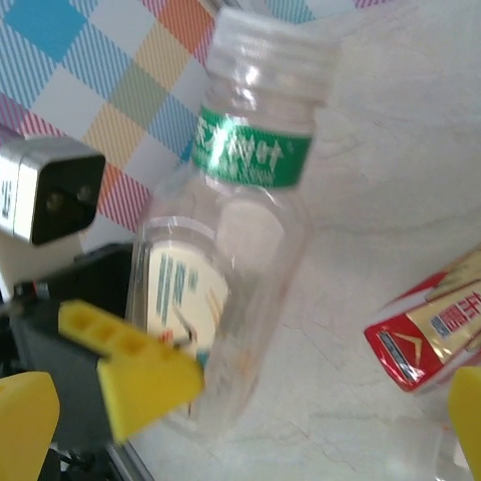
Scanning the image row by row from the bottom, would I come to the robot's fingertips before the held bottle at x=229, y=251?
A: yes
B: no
A
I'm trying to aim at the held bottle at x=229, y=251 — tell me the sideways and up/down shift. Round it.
1 cm to the left; 1 cm up
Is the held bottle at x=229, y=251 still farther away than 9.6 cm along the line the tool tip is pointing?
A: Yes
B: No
B
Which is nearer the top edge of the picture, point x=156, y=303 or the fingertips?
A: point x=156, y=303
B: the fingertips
A
